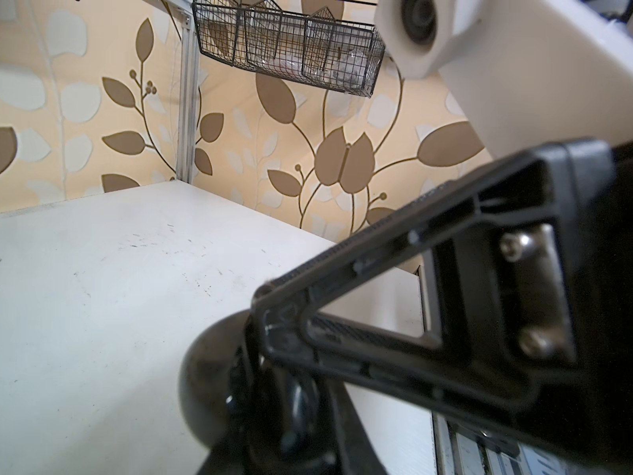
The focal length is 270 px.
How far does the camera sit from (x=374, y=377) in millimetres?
70

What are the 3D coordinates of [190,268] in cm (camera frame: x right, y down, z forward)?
(-20.6, 4.7, 41.7)

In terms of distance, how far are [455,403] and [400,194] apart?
628 mm

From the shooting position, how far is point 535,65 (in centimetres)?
8.0

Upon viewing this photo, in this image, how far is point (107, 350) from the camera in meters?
0.26

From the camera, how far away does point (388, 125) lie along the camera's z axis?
0.62 metres

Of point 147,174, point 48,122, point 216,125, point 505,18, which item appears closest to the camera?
point 505,18

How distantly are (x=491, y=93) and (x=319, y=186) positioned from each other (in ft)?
2.04

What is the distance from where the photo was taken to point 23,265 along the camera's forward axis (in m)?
0.32

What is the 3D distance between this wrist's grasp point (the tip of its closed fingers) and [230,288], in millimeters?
335

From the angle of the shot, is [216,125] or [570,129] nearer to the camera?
[570,129]

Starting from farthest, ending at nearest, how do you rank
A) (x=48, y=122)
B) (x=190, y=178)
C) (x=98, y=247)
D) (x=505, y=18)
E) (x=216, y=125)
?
1. (x=190, y=178)
2. (x=216, y=125)
3. (x=48, y=122)
4. (x=98, y=247)
5. (x=505, y=18)

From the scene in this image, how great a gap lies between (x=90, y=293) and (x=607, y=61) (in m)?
0.45

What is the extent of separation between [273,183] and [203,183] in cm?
25.0

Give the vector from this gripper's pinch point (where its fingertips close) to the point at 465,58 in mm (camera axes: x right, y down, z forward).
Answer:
(59, -108, 2)

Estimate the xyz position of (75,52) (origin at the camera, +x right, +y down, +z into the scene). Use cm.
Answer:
(-45.3, -32.4, 45.8)

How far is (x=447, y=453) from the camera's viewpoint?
0.923 feet

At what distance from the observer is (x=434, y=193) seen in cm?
7.5

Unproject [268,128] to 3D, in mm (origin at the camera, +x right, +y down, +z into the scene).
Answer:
(-132, -275, 706)

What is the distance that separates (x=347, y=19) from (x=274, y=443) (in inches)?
27.24

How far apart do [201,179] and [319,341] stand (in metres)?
0.85

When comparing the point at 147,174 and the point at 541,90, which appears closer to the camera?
the point at 541,90

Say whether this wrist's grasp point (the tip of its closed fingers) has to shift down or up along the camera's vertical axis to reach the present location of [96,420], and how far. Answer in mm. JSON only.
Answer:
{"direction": "down", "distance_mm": 94}

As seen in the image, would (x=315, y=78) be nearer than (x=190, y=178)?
Yes

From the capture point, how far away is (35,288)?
0.30 m

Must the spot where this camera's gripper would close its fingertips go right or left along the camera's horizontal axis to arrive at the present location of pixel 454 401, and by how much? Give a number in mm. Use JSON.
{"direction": "right", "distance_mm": 42}

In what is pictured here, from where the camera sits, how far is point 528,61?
0.265ft
